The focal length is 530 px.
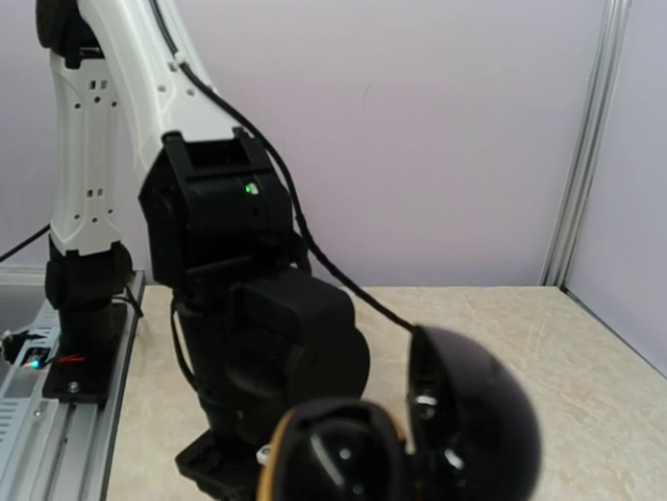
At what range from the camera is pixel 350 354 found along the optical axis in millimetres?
269

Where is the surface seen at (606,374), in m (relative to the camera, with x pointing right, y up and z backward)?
(0.379, -0.168, -0.666)

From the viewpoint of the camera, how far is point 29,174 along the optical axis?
709mm

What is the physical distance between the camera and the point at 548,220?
0.93 m

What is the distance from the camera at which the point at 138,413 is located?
1.667ft

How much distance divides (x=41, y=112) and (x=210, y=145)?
1.713ft

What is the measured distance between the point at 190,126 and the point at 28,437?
0.35 metres

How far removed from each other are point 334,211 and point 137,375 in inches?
15.82

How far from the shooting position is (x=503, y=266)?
951 millimetres

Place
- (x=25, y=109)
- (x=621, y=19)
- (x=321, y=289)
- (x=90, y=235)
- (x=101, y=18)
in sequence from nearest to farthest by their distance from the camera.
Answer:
(x=321, y=289), (x=101, y=18), (x=90, y=235), (x=25, y=109), (x=621, y=19)

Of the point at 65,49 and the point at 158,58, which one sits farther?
the point at 65,49

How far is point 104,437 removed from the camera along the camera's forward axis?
0.47 meters

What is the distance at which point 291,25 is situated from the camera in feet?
2.32

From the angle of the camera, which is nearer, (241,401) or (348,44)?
(241,401)

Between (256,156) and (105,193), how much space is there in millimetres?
269

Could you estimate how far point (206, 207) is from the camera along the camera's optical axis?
0.28 metres

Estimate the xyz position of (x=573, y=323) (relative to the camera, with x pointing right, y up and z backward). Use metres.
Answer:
(0.392, -0.115, -0.799)
